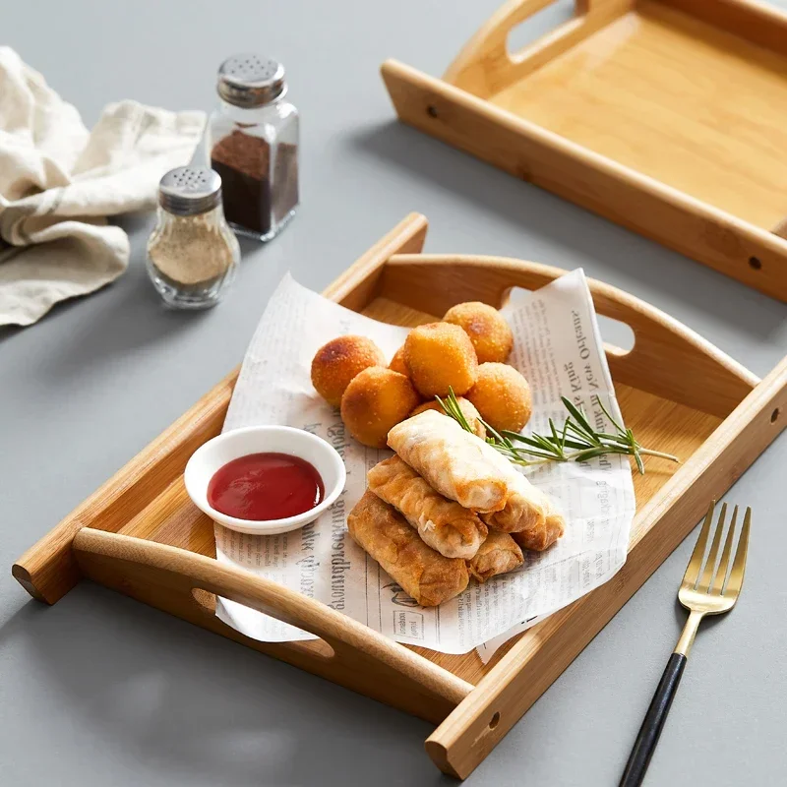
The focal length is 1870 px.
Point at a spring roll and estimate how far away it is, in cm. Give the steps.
Location: (453, 460)
Edges: (396, 424), (507, 498)
Size in pixels = √((507 - 396)² + (498 - 424)²) = 133 px
Real size ≈ 6.0 cm
Distance = focal length · real size / size in pixels = 1870 · 6.0 / 133 = 84.4 cm
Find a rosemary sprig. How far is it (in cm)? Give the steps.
Location: (559, 440)
Edges: (445, 412), (679, 459)
Size in pixels = √((679 - 445)² + (459 - 412)²) = 239 px
Real size ≈ 11.6 cm
Distance = focal length · real size / size in pixels = 1870 · 11.6 / 239 = 90.8 cm
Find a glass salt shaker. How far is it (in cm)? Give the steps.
Location: (255, 145)
Edges: (247, 54), (263, 239)
Size in pixels = √((263 - 247)² + (239 - 54)²) = 186 px
Real size ≈ 10.5 cm
Distance = focal length · real size / size in pixels = 1870 · 10.5 / 186 = 105.6 cm
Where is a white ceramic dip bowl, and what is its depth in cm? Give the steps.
Location: (262, 446)
Edges: (183, 475), (344, 469)
Size in pixels = √((344 - 183)² + (475 - 469)²) = 161 px
Real size ≈ 7.8 cm
Distance = focal length · real size / size in pixels = 1870 · 7.8 / 161 = 90.6 cm
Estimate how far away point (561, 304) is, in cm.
97.2
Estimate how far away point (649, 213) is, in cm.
109.9
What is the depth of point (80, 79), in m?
1.24
